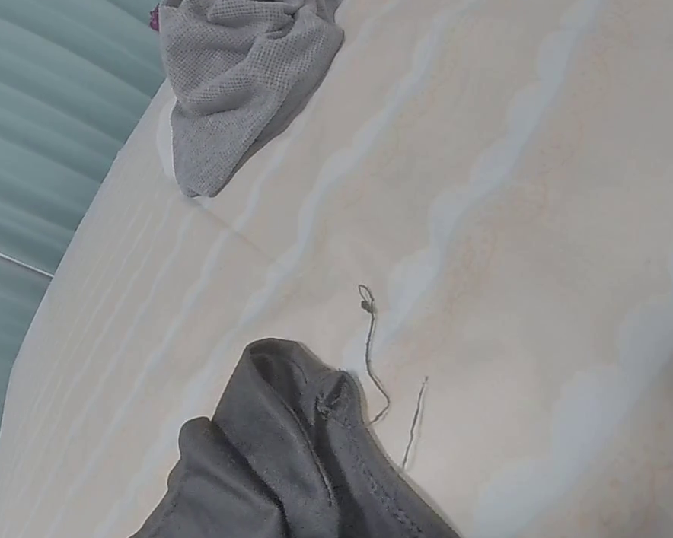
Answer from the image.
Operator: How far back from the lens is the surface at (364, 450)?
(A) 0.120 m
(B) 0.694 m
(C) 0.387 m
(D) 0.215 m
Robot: (A) 0.120 m
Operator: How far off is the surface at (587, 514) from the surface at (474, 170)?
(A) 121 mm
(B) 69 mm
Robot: (A) 121 mm
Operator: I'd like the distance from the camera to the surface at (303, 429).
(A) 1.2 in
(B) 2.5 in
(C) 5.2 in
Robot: (C) 5.2 in
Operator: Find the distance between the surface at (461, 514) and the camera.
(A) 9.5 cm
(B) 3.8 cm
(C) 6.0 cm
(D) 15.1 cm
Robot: (A) 9.5 cm
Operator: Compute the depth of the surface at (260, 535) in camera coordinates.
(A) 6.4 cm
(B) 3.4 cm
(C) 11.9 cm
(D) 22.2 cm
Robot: (C) 11.9 cm
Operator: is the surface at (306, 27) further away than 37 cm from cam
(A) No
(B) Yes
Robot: (A) No
